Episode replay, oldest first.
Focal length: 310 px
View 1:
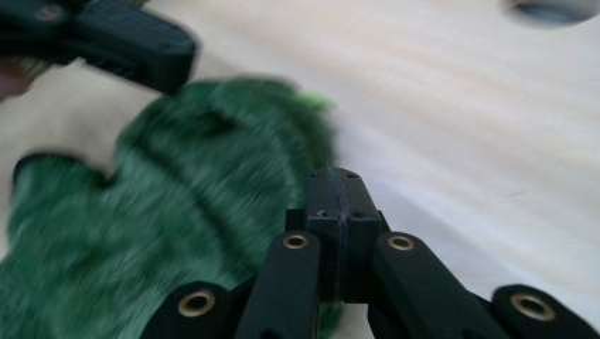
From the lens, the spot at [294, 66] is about 19.8 centimetres away.
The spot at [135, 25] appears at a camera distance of 12.0 centimetres.
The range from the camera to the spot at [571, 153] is 13.3 centimetres.
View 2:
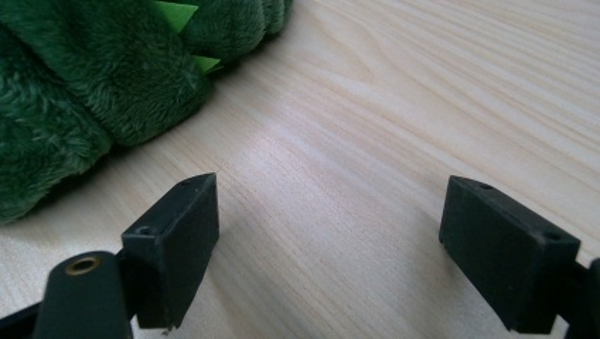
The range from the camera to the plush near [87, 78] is 9.3 centimetres.
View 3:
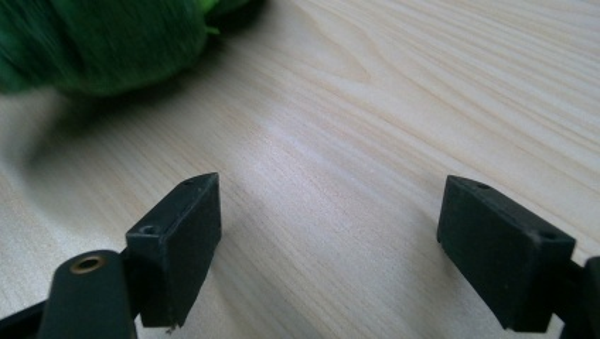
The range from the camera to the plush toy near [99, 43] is 10.0 centimetres.
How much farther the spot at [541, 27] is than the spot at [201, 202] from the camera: 8.4 centimetres.
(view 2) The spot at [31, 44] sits 8.3 centimetres from the camera.
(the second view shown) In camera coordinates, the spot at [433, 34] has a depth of 15.6 centimetres.
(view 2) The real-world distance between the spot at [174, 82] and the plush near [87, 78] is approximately 2.9 centimetres.
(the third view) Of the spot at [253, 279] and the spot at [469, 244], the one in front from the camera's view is the spot at [469, 244].
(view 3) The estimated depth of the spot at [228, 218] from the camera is 11.0 centimetres.
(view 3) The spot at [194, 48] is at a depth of 12.6 centimetres.
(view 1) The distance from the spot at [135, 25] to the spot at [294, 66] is 10.0 centimetres.
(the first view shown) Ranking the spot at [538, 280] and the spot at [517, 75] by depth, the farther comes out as the spot at [517, 75].
